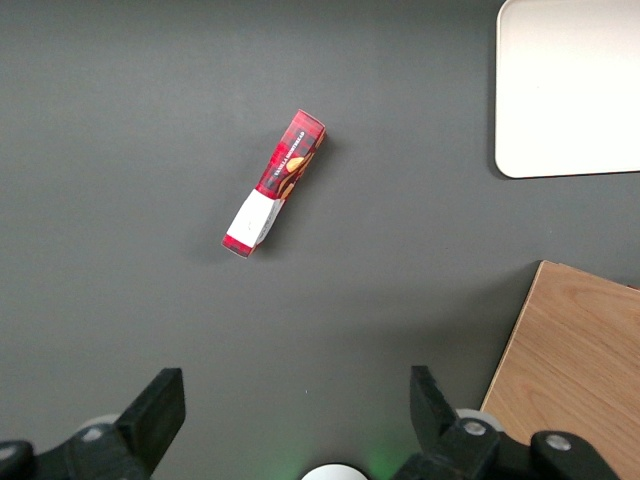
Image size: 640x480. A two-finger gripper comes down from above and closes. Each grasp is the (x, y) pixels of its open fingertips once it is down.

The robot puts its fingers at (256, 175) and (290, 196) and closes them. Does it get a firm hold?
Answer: Yes

